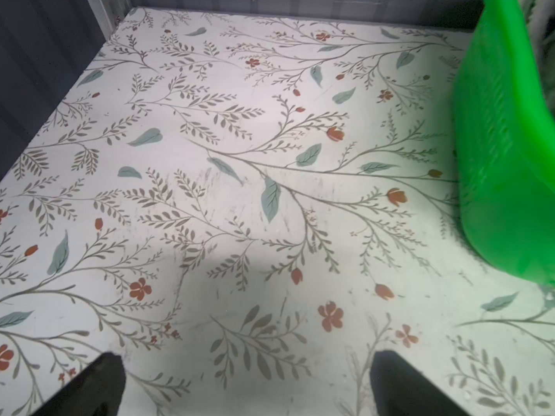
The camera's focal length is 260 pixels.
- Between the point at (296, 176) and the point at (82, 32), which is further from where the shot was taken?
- the point at (82, 32)
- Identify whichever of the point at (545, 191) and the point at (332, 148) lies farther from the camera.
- the point at (332, 148)
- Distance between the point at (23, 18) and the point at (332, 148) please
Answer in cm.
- around 34.4 centimeters
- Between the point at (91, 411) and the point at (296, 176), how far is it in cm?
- around 18.6 centimeters
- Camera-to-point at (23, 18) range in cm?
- around 24.9 centimeters
